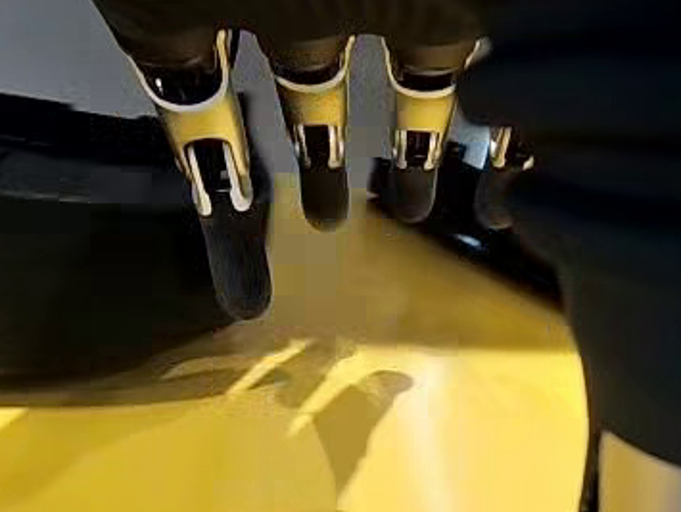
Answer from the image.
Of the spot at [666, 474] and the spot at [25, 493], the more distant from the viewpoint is the spot at [25, 493].
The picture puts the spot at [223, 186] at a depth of 15 cm.
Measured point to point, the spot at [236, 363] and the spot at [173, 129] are 9 cm apart.
